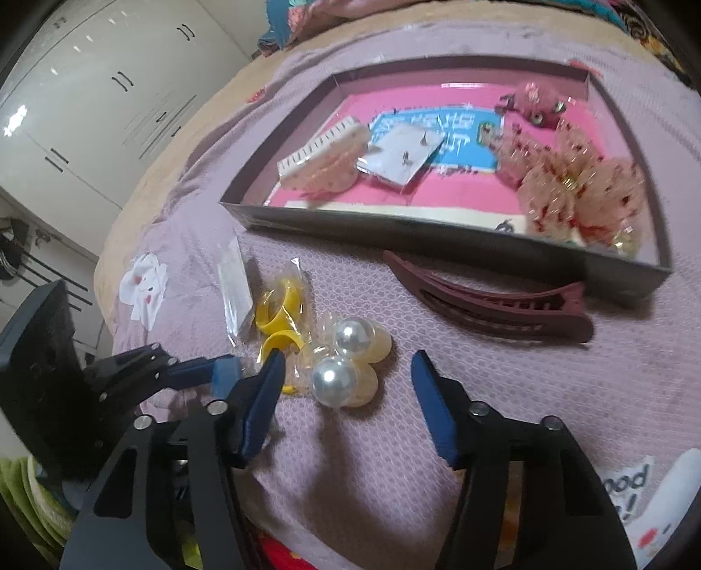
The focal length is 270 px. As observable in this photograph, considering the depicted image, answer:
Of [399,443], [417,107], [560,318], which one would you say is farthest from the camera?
[417,107]

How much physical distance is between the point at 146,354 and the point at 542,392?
0.799 feet

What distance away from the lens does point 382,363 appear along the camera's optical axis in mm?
131

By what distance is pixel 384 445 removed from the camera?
0.369 ft

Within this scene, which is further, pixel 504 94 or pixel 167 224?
pixel 167 224

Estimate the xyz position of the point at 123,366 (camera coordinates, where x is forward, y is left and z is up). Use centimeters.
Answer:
(13.6, 16.3, -5.8)

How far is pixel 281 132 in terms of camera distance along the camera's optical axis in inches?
9.39

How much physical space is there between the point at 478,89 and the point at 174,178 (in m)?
0.633

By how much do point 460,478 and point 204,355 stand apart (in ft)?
0.643

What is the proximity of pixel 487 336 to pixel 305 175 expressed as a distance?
0.157m

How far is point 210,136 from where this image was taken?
0.383m

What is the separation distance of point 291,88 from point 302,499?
53.3 centimetres

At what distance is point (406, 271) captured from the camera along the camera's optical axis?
0.125 m

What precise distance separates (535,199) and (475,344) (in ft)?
0.244

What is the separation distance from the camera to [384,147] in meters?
0.177

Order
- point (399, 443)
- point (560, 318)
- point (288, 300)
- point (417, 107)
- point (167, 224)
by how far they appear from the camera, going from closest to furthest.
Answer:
point (560, 318) → point (399, 443) → point (288, 300) → point (417, 107) → point (167, 224)

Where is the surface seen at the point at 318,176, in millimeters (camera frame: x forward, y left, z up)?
(186, 23, 79)

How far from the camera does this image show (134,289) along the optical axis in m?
0.311

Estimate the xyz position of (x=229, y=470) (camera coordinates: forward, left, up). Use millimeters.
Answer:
(53, 32, -49)

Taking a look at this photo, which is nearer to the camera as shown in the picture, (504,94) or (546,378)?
(546,378)

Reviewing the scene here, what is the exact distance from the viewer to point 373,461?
111 mm

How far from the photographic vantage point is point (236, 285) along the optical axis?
7.01 inches

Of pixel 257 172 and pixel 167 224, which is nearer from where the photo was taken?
pixel 257 172
